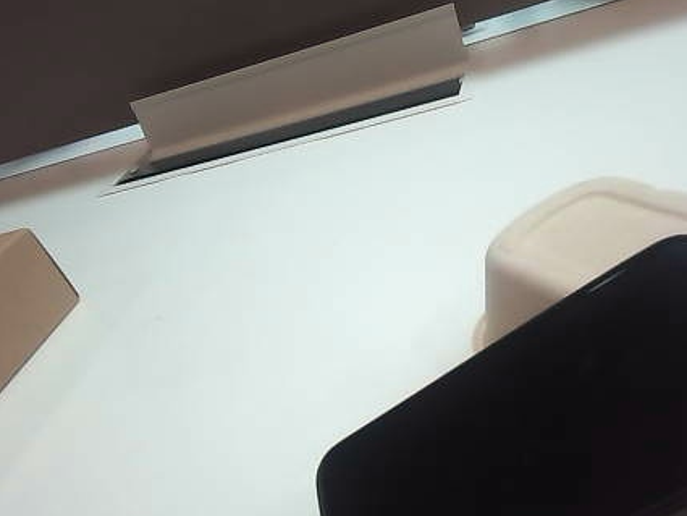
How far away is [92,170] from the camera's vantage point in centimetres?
88.3

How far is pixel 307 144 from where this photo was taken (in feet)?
2.28

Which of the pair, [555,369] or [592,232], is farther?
[592,232]

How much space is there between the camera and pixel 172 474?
1.164ft

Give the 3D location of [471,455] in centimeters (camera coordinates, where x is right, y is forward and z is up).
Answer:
(4.3, 24.1, -6.6)

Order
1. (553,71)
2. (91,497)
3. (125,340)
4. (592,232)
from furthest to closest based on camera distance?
(553,71) > (125,340) > (91,497) > (592,232)

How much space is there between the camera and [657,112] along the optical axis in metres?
0.49

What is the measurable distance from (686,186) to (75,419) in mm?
370

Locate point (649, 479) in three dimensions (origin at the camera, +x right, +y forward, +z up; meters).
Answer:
(0.087, 0.201, -0.063)

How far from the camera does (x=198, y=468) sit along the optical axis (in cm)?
35.1

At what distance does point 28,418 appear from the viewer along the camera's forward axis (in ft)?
1.48

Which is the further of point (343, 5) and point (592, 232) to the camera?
point (343, 5)

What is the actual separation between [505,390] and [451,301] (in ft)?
0.48

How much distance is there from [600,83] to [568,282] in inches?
13.50

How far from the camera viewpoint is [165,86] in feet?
2.75

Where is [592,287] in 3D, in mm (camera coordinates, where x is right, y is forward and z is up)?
(86, 248, -10)

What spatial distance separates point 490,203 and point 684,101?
0.15m

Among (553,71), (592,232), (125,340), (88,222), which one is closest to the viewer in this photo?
(592,232)

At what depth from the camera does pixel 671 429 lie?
20.5cm

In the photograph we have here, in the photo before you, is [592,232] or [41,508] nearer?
[592,232]

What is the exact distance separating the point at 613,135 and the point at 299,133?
13.10 inches

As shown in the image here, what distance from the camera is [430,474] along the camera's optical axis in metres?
0.25

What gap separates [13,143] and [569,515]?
2.877 feet
